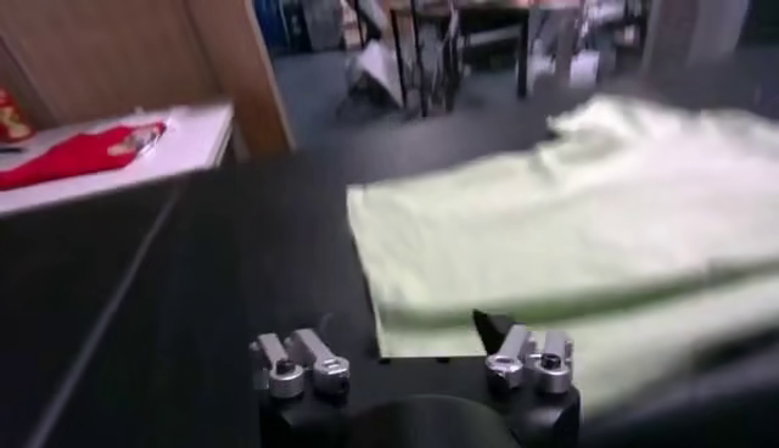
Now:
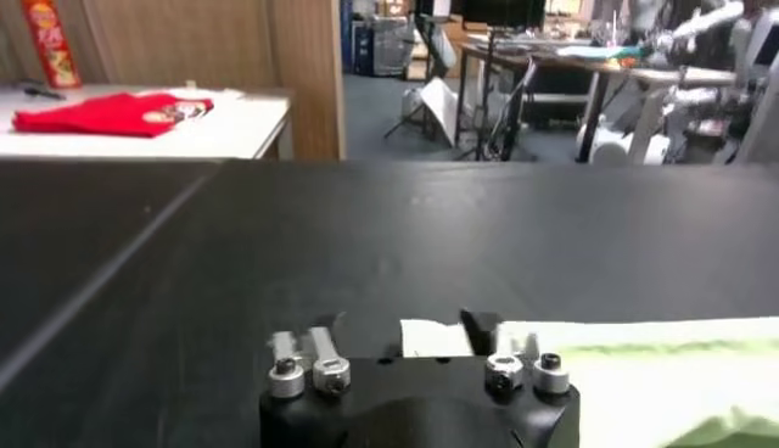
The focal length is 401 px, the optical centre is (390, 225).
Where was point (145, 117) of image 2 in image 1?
[109, 151]
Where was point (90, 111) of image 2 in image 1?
[57, 157]
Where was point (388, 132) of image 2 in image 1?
[338, 107]
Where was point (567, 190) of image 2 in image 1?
[465, 136]
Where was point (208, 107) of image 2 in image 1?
[162, 129]
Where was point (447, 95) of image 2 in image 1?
[385, 58]
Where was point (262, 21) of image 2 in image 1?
[187, 34]
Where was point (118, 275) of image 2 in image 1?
[138, 276]
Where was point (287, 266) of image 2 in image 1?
[258, 240]
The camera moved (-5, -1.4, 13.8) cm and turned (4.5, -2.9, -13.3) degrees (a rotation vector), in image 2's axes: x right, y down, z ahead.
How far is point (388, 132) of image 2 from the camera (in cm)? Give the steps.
Match in image 1: (338, 107)
Lens distortion: small
With the camera's turn undone = (338, 107) rotated by (-4.5, 2.9, 13.3) degrees = (383, 134)
Disparity in x = 383 - 388 = -5 px, too small to triangulate
Estimated depth ~ 350.3 cm
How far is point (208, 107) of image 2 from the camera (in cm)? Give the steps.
Match in image 1: (162, 129)
Lens distortion: small
With the camera's turn undone = (162, 129) rotated by (-4.5, 2.9, 13.3) degrees = (215, 118)
Disparity in y = 118 - 107 = 11 px
Pixels from centre = 118 - 225 = -107 px
Depth = (focal length * move down - pixels from centre * move ahead) / disparity = (401 * (-1.4) - (-107) * 13.8) / 11 = (-561.4 - (-1476.6)) / 11 = 915.2 / 11 = 83.2 cm
